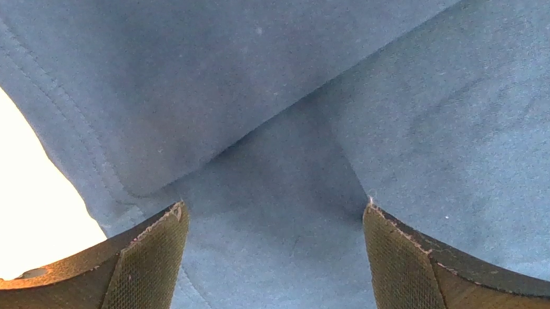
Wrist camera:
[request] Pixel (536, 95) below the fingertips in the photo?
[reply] no
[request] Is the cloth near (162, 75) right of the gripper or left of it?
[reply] left
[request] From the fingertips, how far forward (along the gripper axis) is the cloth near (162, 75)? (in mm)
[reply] 29 mm
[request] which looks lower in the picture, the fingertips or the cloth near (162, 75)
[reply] the fingertips
